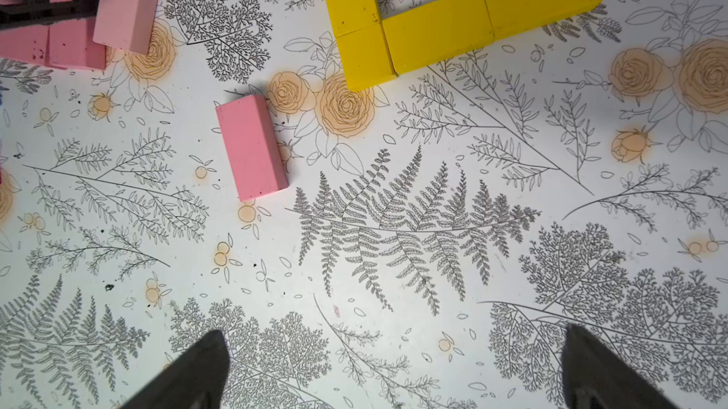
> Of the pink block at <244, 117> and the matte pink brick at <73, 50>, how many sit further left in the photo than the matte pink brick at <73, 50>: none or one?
none
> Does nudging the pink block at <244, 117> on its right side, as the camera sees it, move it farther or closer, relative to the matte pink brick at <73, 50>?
closer
